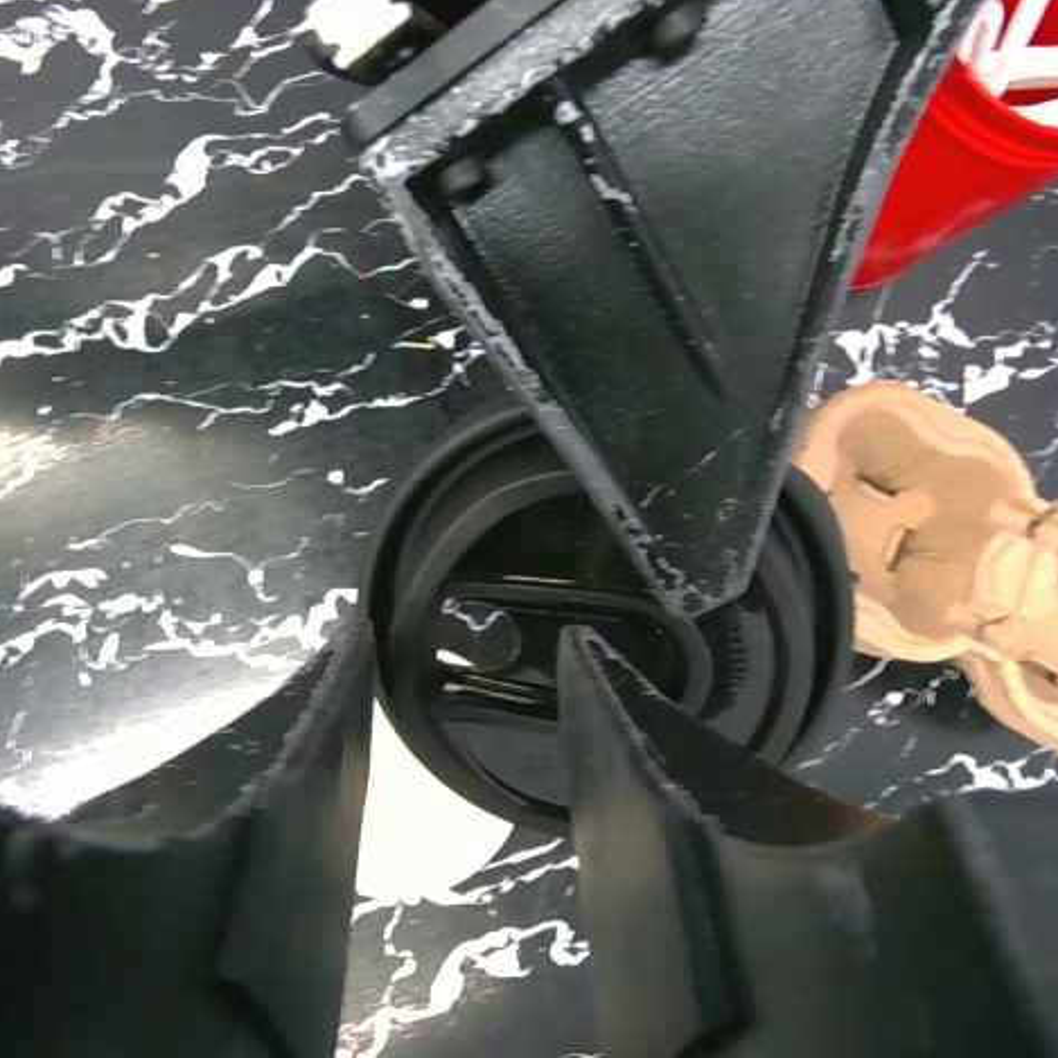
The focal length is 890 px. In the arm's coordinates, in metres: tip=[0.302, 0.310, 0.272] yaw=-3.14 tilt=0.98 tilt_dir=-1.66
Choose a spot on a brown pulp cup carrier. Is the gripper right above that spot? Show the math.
Brown pulp cup carrier: at (1004, 601)
Where the gripper would land: (461, 640)
Offset right in the picture ≈ 0.244 m
Offset up in the picture ≈ 0.010 m
Picture right, in the arm's axes = (cos(yaw), sin(yaw)) = (cos(-3.14), sin(-3.14)) = (-1.000, -0.002)
Picture up, in the arm's axes = (-sin(yaw), cos(yaw)) = (0.002, -1.000)
Move = offset right · picture right + offset up · picture up = 0.244 · (-1.000, -0.002) + 0.010 · (0.002, -1.000) = (-0.244, -0.010) m
Target = tip + move = (0.302, 0.310) + (-0.244, -0.010) = (0.058, 0.300) m
Length of the move = √((-0.244)² + (-0.010)²) = 0.244 m
Lined up (within 0.02 m)? 0.244 ≥ 0.02, so no
